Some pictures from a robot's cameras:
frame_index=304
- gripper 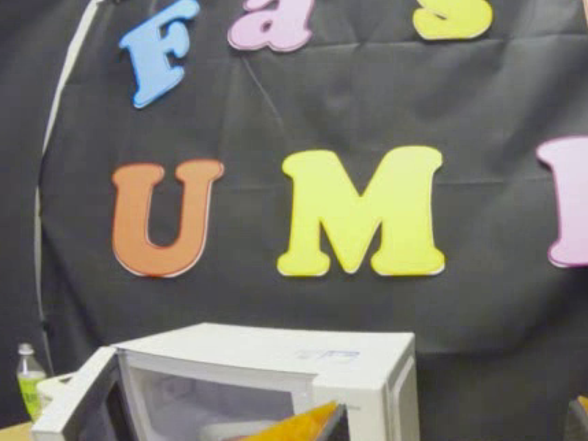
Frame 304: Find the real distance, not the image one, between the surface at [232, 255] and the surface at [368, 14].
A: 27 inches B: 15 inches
A
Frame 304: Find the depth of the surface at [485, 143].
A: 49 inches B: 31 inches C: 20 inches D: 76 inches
B
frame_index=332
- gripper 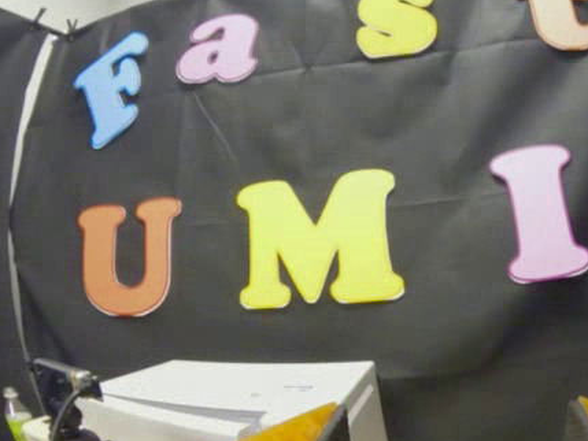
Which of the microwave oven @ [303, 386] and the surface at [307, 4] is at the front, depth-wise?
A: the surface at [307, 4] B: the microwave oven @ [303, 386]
B
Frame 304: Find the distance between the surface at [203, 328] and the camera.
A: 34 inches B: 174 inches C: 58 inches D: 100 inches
A
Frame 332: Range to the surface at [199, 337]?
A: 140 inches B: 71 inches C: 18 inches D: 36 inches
D
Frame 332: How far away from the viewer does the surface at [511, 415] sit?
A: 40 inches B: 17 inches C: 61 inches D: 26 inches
D
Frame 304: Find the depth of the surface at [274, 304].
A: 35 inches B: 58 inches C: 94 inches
A
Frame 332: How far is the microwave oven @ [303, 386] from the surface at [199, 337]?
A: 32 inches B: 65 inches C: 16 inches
C
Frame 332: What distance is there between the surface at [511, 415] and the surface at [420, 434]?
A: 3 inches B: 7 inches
B
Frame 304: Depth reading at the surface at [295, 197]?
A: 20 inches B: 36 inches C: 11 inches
B
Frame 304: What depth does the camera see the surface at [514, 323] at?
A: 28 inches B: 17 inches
A
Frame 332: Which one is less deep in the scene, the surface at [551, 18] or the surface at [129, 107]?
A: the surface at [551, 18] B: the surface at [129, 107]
A
